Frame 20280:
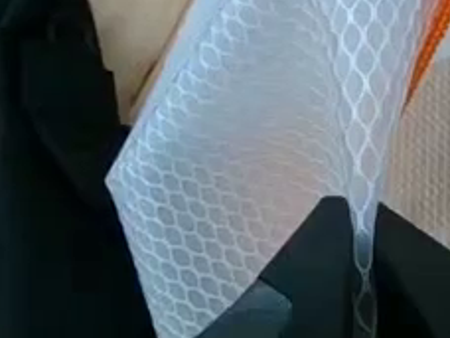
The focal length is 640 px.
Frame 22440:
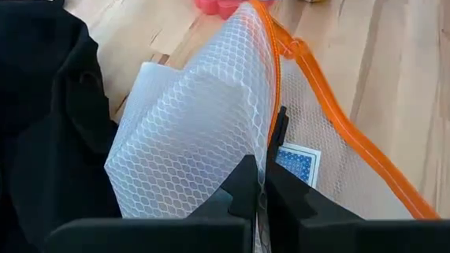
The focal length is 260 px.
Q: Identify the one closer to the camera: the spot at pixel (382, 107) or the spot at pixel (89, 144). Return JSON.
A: {"value": "spot at pixel (89, 144)"}
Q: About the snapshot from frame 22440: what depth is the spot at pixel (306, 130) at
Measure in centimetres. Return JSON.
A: {"value_cm": 26.2}
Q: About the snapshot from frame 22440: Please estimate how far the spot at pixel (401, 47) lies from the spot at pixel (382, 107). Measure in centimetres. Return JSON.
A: {"value_cm": 9.9}
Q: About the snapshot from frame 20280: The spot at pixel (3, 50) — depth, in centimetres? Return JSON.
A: {"value_cm": 24.1}
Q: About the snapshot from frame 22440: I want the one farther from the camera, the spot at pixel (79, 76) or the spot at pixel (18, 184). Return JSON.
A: {"value": "spot at pixel (79, 76)"}
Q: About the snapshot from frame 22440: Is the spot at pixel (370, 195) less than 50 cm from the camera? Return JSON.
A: {"value": true}
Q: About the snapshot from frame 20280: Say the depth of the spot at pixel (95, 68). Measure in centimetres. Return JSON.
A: {"value_cm": 26.4}
